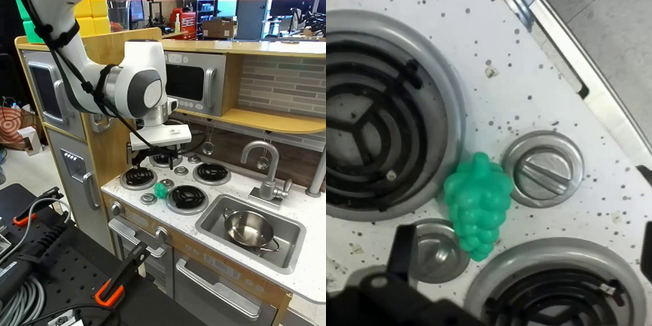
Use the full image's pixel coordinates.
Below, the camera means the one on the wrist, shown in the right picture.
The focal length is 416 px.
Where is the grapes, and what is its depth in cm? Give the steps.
Location: (480, 204)
Endpoints: (454, 231), (505, 173)
Size in pixels = sqrt((505 - 454)**2 + (231 - 173)**2) = 77 px
Real size ~ 5.0 cm
Distance from the camera = focal length * real size / size in pixels = 416 * 5.0 / 77 = 27.0 cm
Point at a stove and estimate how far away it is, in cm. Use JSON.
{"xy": [488, 107], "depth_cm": 26.2}
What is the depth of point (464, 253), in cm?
29.8
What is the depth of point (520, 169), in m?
0.264
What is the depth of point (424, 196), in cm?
27.9
